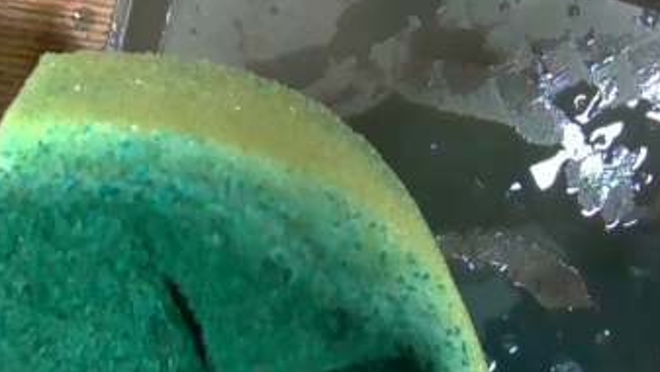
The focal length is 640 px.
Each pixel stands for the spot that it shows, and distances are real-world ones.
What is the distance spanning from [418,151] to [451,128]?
1.1 cm

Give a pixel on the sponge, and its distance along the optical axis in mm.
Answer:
(212, 300), 66 mm

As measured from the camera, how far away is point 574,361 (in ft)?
0.767

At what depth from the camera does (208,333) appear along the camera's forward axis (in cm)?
6.7

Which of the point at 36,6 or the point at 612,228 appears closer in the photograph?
the point at 36,6

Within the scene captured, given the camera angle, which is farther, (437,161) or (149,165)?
(437,161)

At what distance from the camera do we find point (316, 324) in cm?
6.8

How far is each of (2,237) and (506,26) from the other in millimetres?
155

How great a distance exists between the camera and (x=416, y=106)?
0.185 m

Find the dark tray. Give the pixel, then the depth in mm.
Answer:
(525, 67), 189 mm

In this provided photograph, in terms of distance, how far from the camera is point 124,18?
0.143 m

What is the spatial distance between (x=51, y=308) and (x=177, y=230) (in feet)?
0.054

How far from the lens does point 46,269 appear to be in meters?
0.061

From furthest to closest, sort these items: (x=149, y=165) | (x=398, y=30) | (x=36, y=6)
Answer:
(x=398, y=30) > (x=36, y=6) > (x=149, y=165)

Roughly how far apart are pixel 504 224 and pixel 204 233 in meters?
0.158

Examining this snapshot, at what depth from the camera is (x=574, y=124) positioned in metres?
0.200

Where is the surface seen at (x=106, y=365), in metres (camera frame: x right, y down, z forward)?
(-0.024, 0.019, 0.065)

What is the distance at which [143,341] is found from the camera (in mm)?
65

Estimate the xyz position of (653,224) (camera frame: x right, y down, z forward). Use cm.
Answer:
(10.0, 1.2, 22.0)
